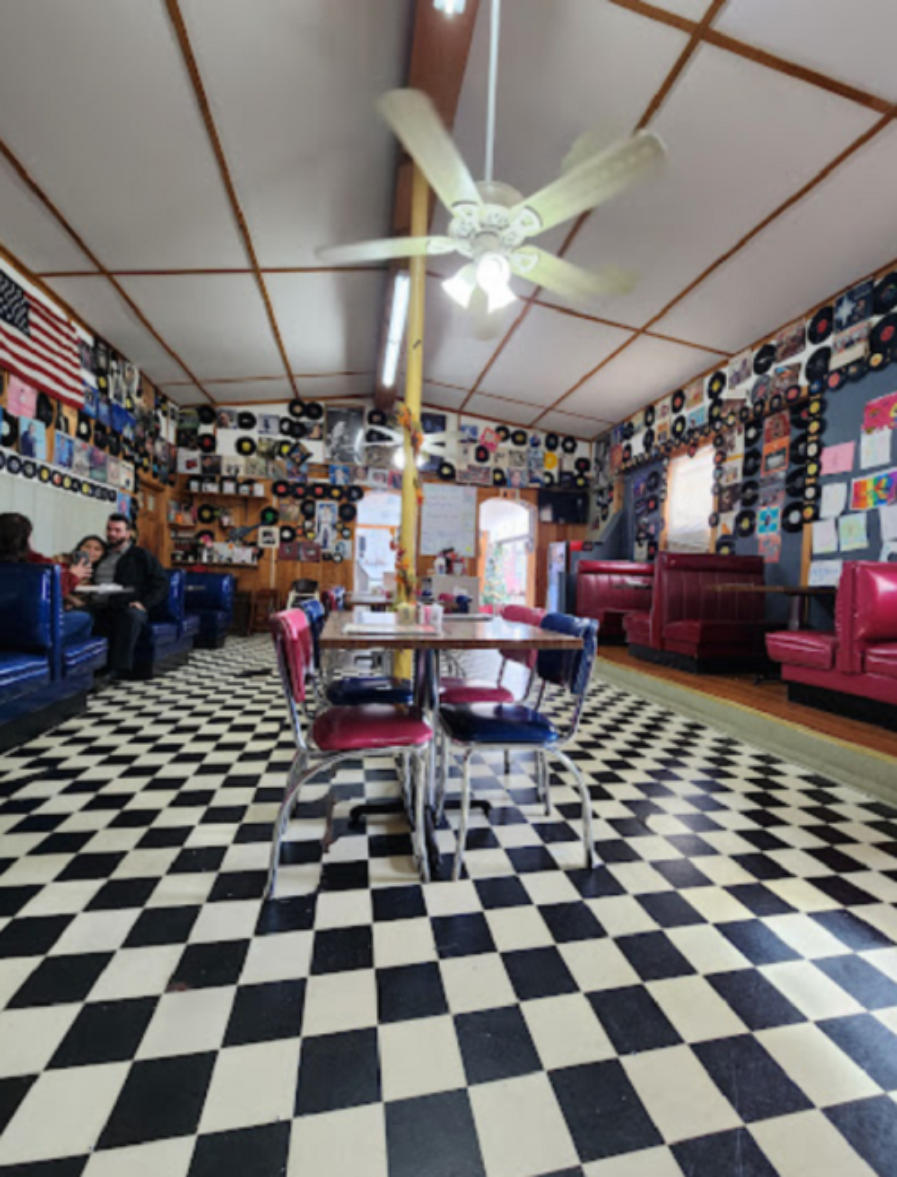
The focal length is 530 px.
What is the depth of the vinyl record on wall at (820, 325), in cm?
525.4
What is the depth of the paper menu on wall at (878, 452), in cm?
467.6
